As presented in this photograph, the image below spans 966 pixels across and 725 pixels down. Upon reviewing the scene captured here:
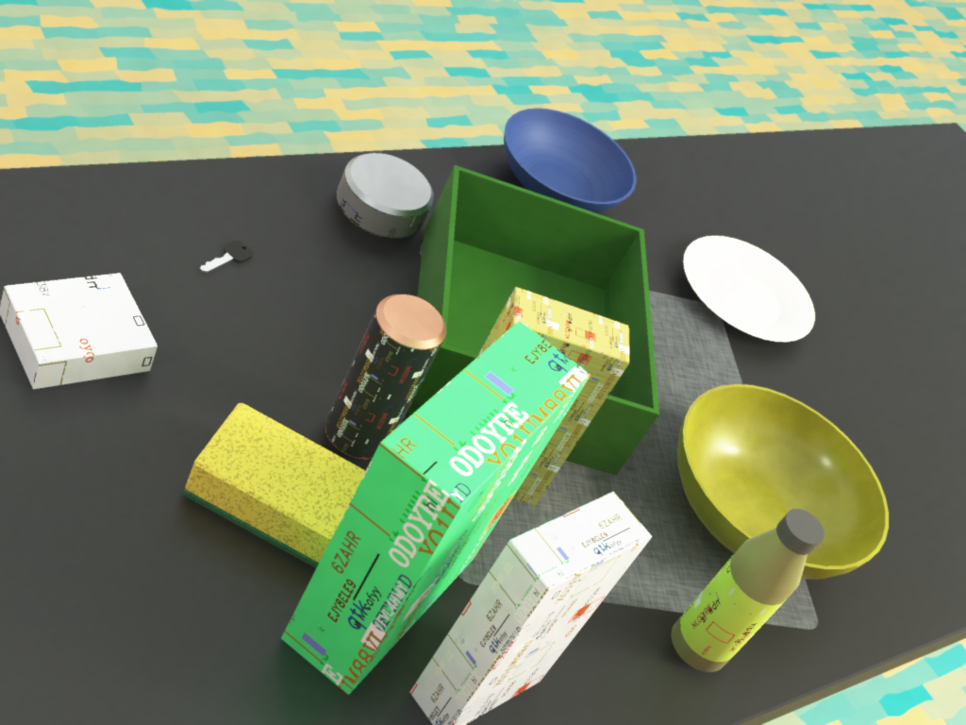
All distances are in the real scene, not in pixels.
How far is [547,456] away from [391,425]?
0.397ft

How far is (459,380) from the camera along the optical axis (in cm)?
82.2

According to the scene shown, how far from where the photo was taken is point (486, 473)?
2.551 ft

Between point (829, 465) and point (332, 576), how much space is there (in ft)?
1.743

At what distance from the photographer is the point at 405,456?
763mm

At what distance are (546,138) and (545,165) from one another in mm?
33

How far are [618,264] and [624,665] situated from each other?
419mm

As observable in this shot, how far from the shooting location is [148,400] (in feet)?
3.271

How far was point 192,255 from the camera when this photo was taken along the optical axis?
1.119 m

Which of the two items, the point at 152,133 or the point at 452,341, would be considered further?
the point at 152,133

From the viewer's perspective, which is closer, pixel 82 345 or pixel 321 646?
pixel 321 646

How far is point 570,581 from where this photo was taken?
0.795 m

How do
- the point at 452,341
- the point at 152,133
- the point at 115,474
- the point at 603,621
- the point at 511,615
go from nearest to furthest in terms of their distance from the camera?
the point at 511,615 → the point at 115,474 → the point at 603,621 → the point at 452,341 → the point at 152,133

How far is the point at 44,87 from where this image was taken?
2.455 meters

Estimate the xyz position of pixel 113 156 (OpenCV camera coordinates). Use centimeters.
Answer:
(-65.5, -36.5, 239.8)

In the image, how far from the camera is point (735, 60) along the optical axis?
11.727 ft

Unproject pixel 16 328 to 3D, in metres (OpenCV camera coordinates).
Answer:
(-0.336, -0.025, 0.973)
